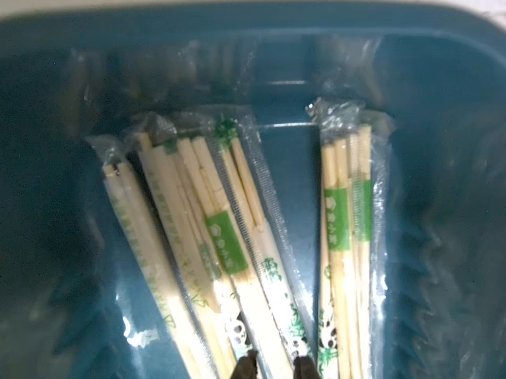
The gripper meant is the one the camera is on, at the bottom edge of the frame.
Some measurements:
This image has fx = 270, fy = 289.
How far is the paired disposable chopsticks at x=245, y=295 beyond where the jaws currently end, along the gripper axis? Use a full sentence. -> The gripper's remaining advance to be level with the paired disposable chopsticks at x=245, y=295 is 3.5 cm.
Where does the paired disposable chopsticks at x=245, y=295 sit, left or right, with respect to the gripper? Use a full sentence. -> The side of the gripper that the paired disposable chopsticks at x=245, y=295 is on is the left.
